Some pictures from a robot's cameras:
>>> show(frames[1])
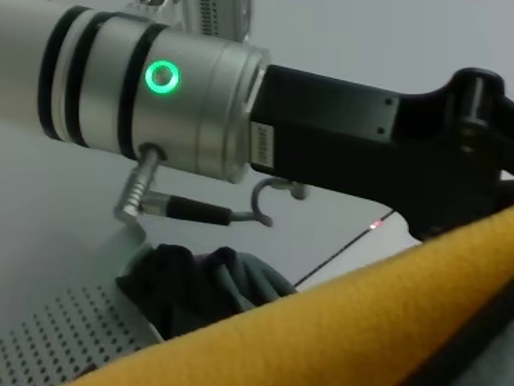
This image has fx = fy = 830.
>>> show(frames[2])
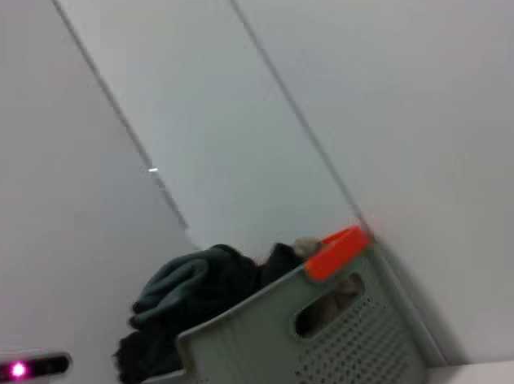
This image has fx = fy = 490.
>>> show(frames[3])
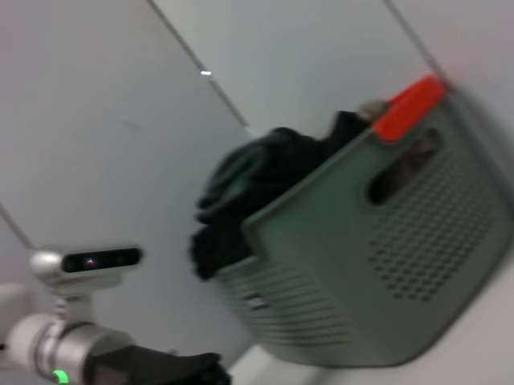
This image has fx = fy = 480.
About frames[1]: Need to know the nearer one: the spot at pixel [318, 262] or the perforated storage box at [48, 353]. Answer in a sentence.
The perforated storage box at [48, 353] is closest.
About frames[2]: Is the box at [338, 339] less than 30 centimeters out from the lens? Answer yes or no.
No
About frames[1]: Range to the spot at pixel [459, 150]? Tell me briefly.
Estimated at 26.9 centimeters.
